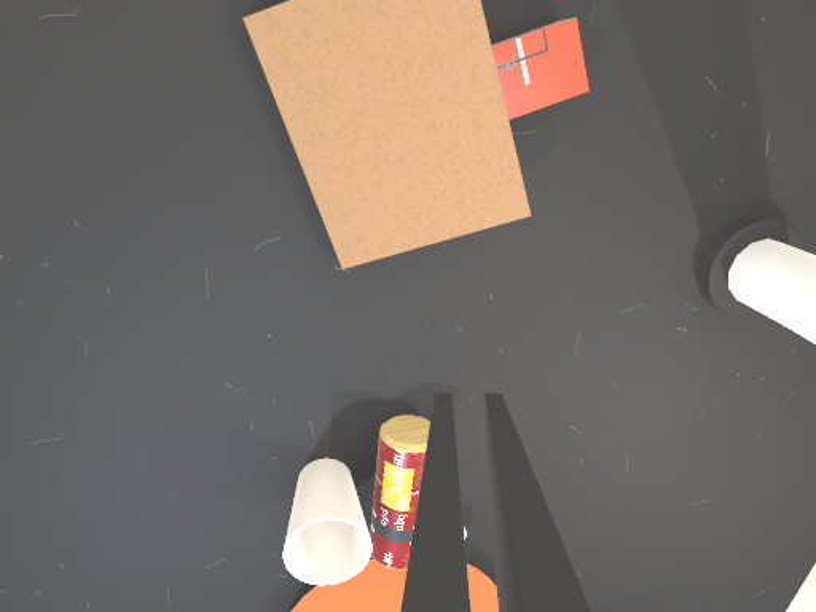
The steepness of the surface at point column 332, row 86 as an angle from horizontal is 13 degrees.
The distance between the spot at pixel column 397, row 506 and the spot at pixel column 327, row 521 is 71 millimetres.
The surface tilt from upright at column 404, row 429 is 0 degrees.
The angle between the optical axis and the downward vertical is 24 degrees.
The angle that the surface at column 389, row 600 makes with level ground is 0 degrees.
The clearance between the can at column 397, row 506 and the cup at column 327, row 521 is 15 millimetres.
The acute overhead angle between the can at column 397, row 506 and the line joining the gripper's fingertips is 84 degrees.
